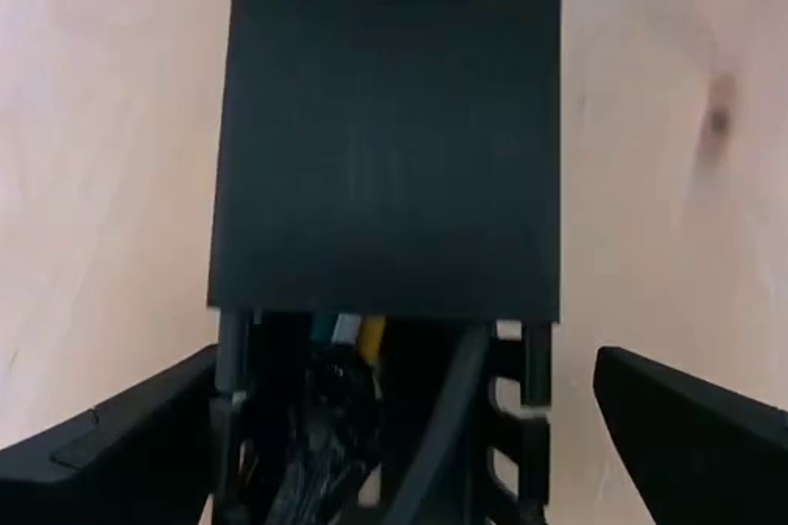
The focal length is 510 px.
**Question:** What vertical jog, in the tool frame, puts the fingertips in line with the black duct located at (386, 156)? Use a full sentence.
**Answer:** Seen from the wrist camera, the black duct located at (386, 156) sits off the gripper axis vertically, at 48 mm up.

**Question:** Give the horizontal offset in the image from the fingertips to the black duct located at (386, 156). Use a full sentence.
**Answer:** Taken left-right from the claw, the black duct located at (386, 156) is located 8 mm to the left.

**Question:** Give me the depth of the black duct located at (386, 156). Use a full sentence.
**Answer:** In this image, the depth of the black duct located at (386, 156) is roughly 74 mm.

